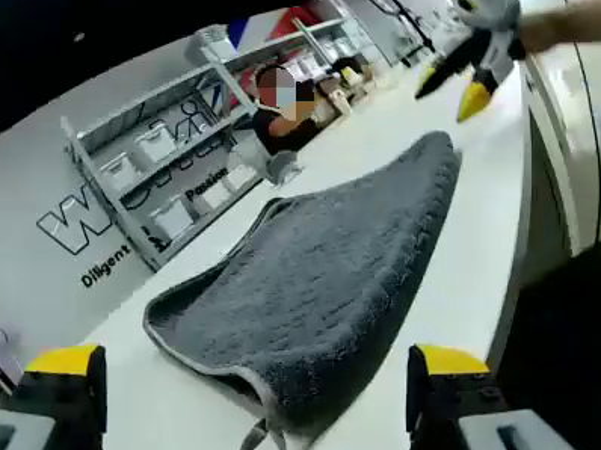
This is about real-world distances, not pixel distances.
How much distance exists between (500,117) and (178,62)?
140.02 inches

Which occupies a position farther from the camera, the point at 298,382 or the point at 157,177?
the point at 157,177

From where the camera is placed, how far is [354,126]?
1.09 meters

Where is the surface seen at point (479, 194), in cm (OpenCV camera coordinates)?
(15.3, -2.3, 23.9)

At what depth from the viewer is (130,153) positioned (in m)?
2.17

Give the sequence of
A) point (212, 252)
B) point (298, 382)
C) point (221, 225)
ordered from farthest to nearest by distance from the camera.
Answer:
point (221, 225)
point (212, 252)
point (298, 382)

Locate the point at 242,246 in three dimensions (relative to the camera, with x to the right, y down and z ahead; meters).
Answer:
(-0.092, 0.035, 0.503)

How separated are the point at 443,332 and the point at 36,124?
127.32 inches

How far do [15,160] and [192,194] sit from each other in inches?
69.83

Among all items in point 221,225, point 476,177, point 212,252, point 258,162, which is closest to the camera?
point 476,177

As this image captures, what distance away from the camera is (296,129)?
1705 mm

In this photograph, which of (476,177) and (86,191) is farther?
(86,191)

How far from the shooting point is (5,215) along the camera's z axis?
1789 mm

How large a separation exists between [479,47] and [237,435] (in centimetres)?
45.2

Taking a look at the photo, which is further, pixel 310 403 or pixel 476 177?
pixel 476 177

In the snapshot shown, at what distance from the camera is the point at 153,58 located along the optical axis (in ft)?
9.35

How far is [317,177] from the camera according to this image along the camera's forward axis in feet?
2.43

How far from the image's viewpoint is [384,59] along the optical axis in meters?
4.52

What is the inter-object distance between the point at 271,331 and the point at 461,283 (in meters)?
0.15

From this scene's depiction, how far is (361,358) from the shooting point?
7.00 inches

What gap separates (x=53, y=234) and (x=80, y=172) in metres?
0.61

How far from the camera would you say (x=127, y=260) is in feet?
8.12

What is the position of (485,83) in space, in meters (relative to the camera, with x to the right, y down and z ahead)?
(0.206, -0.147, 0.279)
